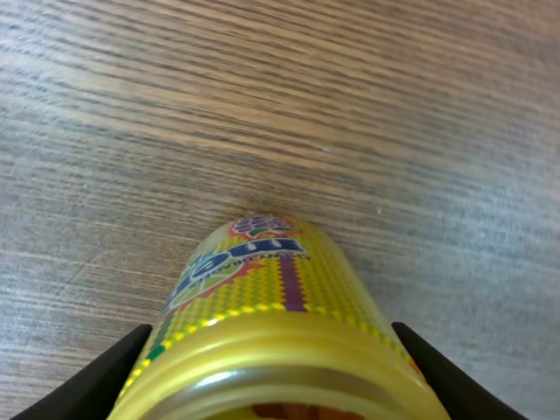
Question: Fingertips to the can, what's the distance (millimetres)? Answer in a sentence.
Answer: The can lies roughly 41 mm from the fingertips.

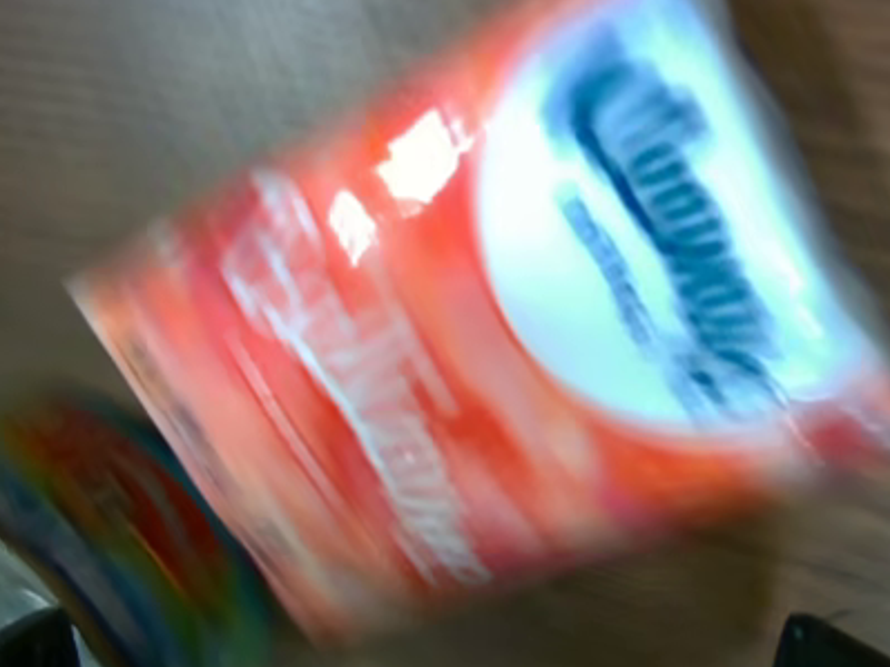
Question: Fingertips to the tuna can seen at [14, 516], what's the distance (millimetres)? Answer in a sentence.
Answer: The tuna can seen at [14, 516] lies roughly 57 mm from the fingertips.

